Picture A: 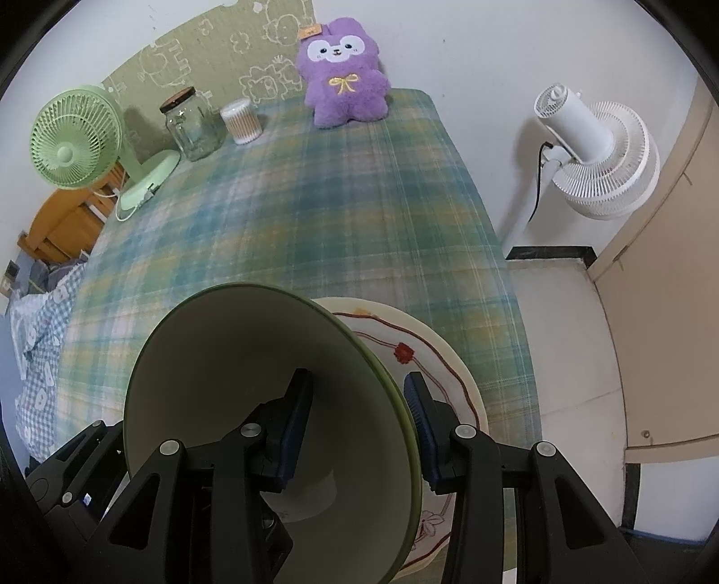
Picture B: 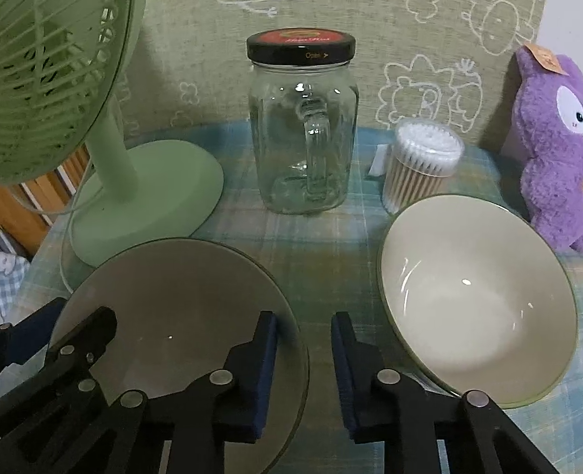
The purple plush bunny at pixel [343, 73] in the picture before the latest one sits 11.9 in from the camera.
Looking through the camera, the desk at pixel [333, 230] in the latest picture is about 9.2 in away.
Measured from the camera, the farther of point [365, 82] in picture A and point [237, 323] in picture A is point [365, 82] in picture A.
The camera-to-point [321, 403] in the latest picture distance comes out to 5.9 in.
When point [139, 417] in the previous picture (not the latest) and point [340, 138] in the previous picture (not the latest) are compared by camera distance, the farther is point [340, 138] in the previous picture (not the latest).
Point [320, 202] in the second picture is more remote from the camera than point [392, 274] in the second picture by 3.9 in.
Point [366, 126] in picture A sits 14.2 in from the camera.
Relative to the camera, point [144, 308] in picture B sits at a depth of 5.6 in.
